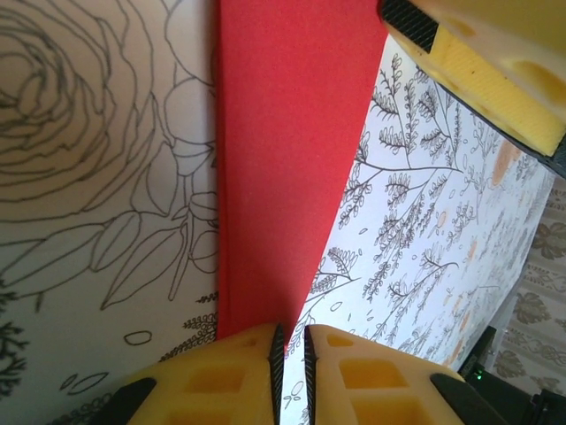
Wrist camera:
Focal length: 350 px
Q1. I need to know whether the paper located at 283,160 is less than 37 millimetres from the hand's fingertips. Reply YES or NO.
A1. NO.

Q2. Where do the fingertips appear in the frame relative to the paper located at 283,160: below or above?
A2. Below.

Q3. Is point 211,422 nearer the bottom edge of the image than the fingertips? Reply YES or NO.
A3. YES.

